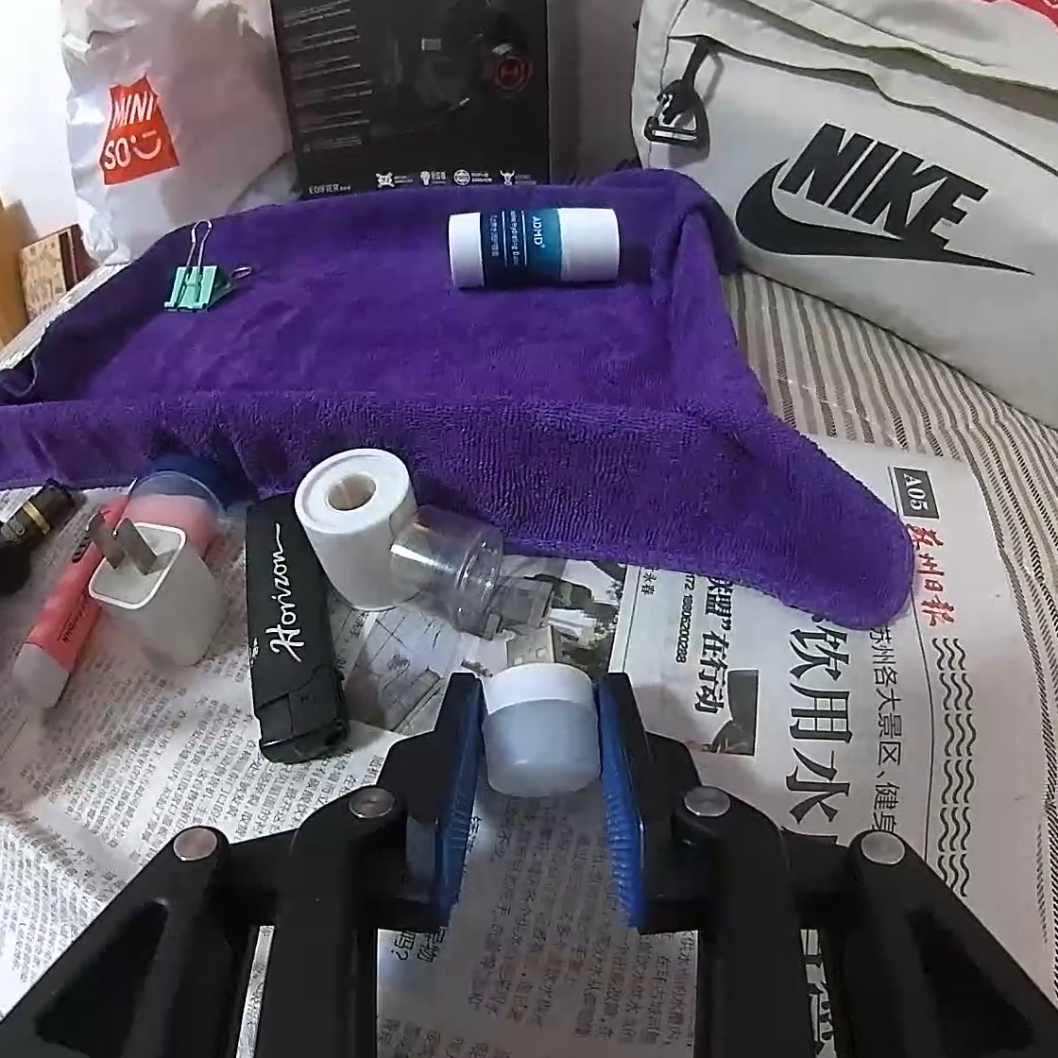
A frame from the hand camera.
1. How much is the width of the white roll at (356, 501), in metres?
About 0.024 m.
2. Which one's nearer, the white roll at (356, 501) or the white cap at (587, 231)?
The white roll is the nearer one.
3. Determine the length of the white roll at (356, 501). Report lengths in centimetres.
close to 4.0 cm
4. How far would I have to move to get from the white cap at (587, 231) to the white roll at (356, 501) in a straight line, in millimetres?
Approximately 168 mm.
